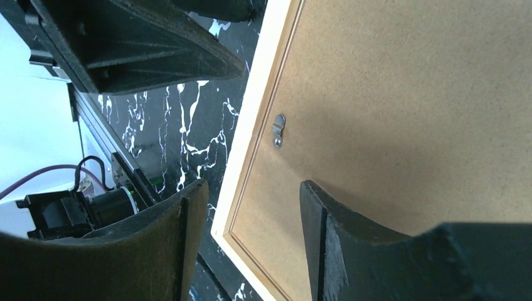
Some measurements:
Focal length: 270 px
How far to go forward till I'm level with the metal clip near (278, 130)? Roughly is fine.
Roughly 4 centimetres

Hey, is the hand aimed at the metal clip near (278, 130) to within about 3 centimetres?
Yes

